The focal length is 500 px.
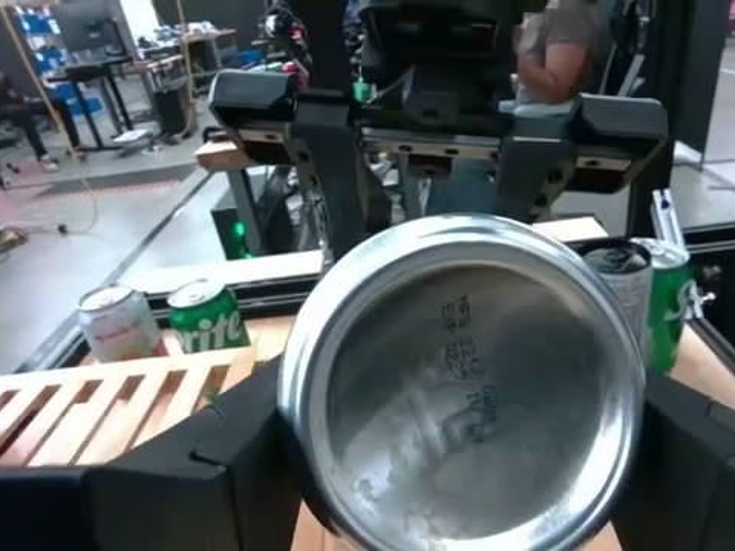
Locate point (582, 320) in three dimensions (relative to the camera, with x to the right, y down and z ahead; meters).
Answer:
(0.034, 0.007, 0.075)

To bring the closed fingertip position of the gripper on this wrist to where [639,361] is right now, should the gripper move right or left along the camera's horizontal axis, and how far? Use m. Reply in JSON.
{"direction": "right", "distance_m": 0.024}

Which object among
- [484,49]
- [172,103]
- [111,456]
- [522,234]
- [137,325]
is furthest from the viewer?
[172,103]

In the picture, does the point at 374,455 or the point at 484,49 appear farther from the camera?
the point at 484,49

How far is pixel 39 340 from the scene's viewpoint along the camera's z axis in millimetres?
2409

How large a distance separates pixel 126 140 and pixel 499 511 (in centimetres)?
571.6

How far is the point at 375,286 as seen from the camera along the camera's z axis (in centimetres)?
7.5

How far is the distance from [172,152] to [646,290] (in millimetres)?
5350

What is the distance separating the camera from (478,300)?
7.8 cm

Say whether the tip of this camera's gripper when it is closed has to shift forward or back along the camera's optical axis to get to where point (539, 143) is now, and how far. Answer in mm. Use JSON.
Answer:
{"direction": "forward", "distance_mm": 75}

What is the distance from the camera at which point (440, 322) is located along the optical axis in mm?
79

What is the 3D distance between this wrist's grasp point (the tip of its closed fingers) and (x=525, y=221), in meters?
0.111

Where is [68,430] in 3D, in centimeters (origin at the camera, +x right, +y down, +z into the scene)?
(-16.5, 8.6, 28.3)

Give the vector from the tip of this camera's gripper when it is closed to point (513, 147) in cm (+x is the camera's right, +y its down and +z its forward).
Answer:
(3.8, -6.9, 7.7)

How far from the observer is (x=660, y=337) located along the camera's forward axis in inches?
17.04

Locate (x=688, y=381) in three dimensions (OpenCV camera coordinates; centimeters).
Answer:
(30.6, 10.1, 44.8)

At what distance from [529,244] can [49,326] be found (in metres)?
2.908

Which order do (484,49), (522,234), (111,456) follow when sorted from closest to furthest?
(522,234), (484,49), (111,456)

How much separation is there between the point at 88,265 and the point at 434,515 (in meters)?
3.413

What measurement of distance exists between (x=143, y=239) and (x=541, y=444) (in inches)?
138.35

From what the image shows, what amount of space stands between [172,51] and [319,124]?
586.0 centimetres

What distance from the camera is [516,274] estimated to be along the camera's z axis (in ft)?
0.249

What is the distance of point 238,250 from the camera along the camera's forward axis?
7.404 ft

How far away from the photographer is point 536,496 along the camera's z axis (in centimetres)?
7.6

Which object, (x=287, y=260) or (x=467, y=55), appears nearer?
(x=467, y=55)

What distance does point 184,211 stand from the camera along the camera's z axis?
3.614m
